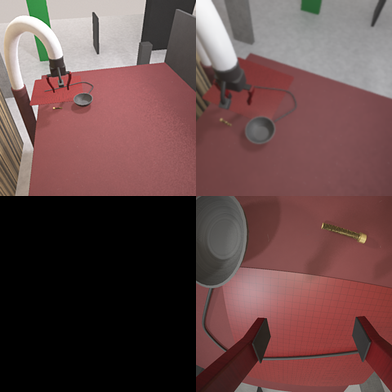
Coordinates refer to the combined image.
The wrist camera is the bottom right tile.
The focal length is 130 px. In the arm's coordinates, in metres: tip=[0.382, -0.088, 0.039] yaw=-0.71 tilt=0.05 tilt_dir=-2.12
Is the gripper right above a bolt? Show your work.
Bolt: at (359, 236)
Where the gripper would land: (310, 294)
Gap right in the image ≈ 0.055 m
Gap up in the image ≈ 0.072 m
Image right, in the arm's axes = (cos(yaw), sin(yaw)) = (cos(-0.71), sin(-0.71)) = (0.758, -0.652)
Image up, in the arm's axes = (-sin(yaw), cos(yaw)) = (0.652, 0.758)
Move = gap right × image right + gap up × image up = 0.055 × (0.758, -0.652) + 0.072 × (0.652, 0.758) = (0.089, 0.019) m
Goal = tip + move = (0.382, -0.088) + (0.089, 0.019) = (0.471, -0.069) m
Distance to move = √(0.089² + 0.019²) = 0.091 m
Lined up (within 0.02 m)? 0.091 ≥ 0.02, so no
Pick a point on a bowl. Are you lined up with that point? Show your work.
Bowl: at (213, 239)
Where the gripper would land: (310, 294)
Gap right in the image ≈ -0.126 m
Gap up in the image ≈ 0.084 m
Image right, in the arm's axes = (cos(yaw), sin(yaw)) = (cos(-0.71), sin(-0.71)) = (0.758, -0.652)
Image up, in the arm's axes = (-sin(yaw), cos(yaw)) = (0.652, 0.758)
Move = gap right × image right + gap up × image up = -0.126 × (0.758, -0.652) + 0.084 × (0.652, 0.758) = (-0.041, 0.146) m
Goal = tip + move = (0.382, -0.088) + (-0.041, 0.146) = (0.341, 0.058) m
Distance to move = √((-0.041)² + 0.146²) = 0.152 m
Lined up (within 0.02 m)? 0.152 ≥ 0.02, so no
